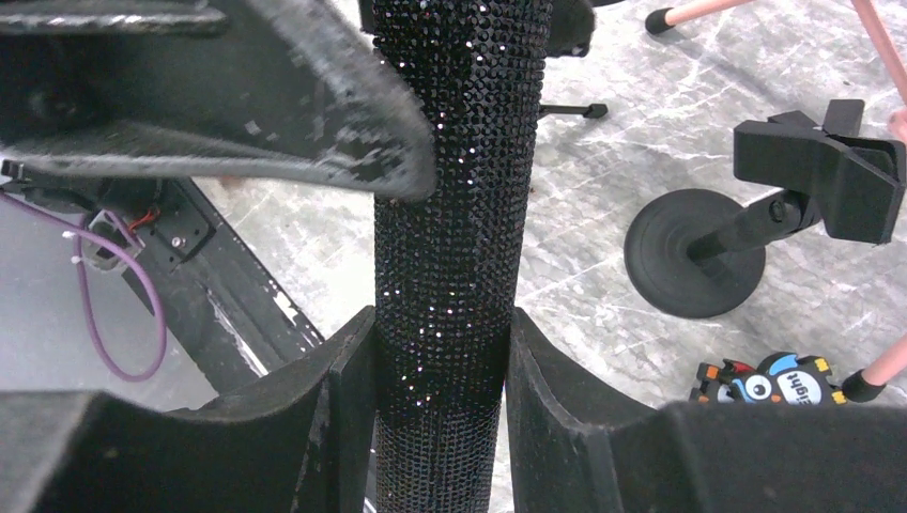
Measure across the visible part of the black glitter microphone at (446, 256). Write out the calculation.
Actual span: about 3.5 cm
Edge pixels: (375, 256), (519, 256)
Span in the image = 519 - 375 = 144 px
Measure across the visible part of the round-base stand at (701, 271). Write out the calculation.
Actual span: about 10.7 cm
Edge pixels: (662, 197), (723, 313)
Span in the image = sqrt((723 - 662)^2 + (313 - 197)^2) = 131 px
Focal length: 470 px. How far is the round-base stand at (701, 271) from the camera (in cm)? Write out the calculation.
Depth = focal length * actual span / span in the image = 470 * 10.7 / 131 = 38.4 cm
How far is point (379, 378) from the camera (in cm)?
12.2
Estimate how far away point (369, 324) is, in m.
0.12
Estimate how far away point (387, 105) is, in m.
0.06
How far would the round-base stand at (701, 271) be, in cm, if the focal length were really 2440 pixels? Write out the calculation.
Depth = focal length * actual span / span in the image = 2440 * 10.7 / 131 = 199.3 cm
